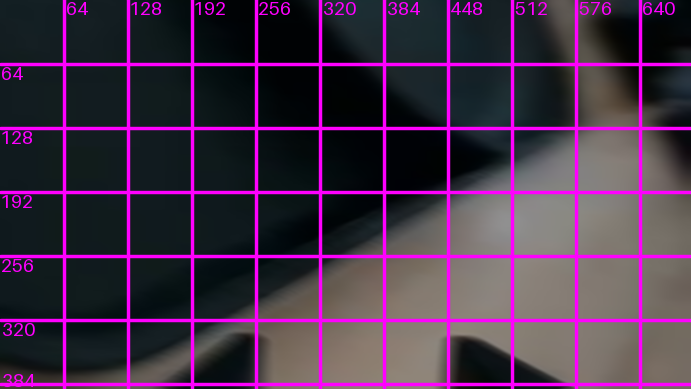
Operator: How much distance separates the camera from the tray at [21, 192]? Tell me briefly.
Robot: The camera is 7.1 inches from the tray at [21, 192].
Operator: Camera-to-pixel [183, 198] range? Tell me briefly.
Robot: 8.6 inches.
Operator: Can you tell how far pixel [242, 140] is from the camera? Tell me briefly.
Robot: Depth: 9.9 inches.
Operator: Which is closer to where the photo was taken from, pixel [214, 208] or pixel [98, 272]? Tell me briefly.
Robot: Closer: pixel [98, 272]
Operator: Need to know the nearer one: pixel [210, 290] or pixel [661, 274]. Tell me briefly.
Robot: Pixel [210, 290] is the nearer one.
